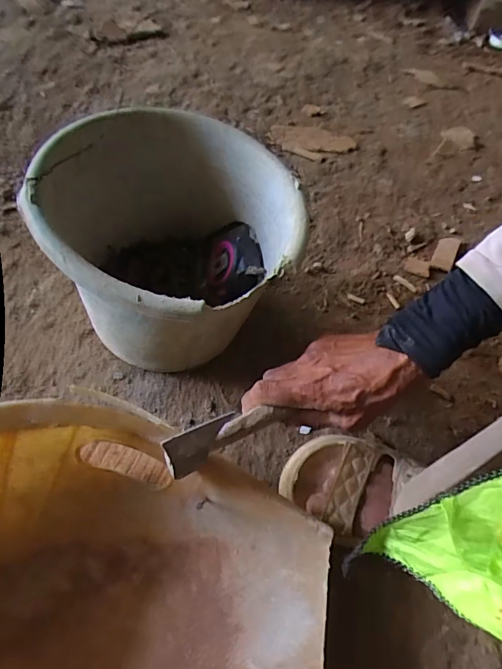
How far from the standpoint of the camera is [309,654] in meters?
0.345

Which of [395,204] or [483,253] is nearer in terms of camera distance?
[483,253]

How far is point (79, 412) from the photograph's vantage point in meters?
0.378

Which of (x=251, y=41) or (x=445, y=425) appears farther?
(x=251, y=41)

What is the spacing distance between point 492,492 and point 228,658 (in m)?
0.307

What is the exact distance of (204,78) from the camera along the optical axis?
959mm

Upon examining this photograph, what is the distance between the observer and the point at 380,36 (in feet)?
3.948

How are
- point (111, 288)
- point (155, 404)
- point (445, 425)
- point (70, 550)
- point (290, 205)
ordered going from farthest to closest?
point (445, 425)
point (155, 404)
point (290, 205)
point (70, 550)
point (111, 288)

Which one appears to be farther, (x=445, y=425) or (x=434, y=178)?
(x=434, y=178)

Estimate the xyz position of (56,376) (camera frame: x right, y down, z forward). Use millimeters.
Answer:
(-225, 49, 506)

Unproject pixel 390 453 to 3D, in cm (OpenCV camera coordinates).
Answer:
(14.8, 12.6, 46.8)

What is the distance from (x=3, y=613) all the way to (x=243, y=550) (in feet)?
0.690

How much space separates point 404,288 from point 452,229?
185 millimetres

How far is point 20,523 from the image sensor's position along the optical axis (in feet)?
1.298

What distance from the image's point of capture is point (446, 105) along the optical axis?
1000 millimetres

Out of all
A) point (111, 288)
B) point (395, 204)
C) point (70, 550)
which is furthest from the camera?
point (395, 204)

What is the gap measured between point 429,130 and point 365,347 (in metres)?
0.751

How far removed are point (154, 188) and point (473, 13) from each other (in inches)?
51.78

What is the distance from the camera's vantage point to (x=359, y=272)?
0.693 m

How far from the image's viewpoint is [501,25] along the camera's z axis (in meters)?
1.283

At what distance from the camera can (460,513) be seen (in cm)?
16.5

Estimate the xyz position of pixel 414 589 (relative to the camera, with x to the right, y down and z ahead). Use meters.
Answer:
(0.167, 0.261, 0.449)

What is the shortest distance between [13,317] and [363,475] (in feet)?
1.490
